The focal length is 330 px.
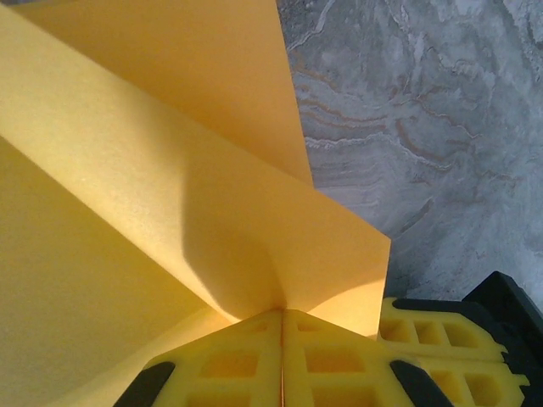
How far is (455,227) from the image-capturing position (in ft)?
0.58

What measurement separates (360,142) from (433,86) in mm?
45

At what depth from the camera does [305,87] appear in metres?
0.10

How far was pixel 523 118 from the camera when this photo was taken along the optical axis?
0.19 meters

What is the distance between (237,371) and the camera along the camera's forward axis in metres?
0.07

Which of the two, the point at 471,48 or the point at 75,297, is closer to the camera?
the point at 75,297

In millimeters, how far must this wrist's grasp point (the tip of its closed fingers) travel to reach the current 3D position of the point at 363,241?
35

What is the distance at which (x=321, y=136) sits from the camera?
4.19 inches

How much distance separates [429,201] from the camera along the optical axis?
0.511 ft

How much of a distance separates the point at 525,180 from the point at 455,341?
0.15 meters

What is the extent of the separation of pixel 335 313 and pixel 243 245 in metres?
0.04

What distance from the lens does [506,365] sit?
110mm

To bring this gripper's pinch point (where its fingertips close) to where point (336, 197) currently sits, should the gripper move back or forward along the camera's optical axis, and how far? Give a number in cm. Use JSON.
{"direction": "forward", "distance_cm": 2.5}

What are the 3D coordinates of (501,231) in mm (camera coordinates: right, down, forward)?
(151, 18, 219)

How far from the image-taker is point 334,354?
0.232 ft

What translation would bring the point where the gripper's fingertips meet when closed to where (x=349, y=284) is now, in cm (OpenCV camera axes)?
(2.1, -1.1, 0.8)

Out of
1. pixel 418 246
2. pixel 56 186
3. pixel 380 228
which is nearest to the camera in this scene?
pixel 56 186

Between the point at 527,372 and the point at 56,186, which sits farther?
the point at 527,372

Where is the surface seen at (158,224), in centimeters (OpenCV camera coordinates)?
(-2.5, 0.4, 6.9)

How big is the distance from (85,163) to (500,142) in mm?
202

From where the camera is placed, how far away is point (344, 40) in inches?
3.99

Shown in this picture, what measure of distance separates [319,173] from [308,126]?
0.054ft

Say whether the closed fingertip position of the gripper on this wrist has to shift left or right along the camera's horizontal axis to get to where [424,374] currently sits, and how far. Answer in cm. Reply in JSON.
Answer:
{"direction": "right", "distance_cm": 2.5}

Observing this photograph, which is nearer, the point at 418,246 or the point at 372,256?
the point at 372,256

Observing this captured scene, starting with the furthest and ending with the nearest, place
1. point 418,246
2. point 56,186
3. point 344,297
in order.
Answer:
point 418,246 > point 344,297 > point 56,186

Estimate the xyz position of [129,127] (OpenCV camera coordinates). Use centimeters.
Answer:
(-2.7, -1.4, 6.1)

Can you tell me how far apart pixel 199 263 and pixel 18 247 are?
0.04 metres
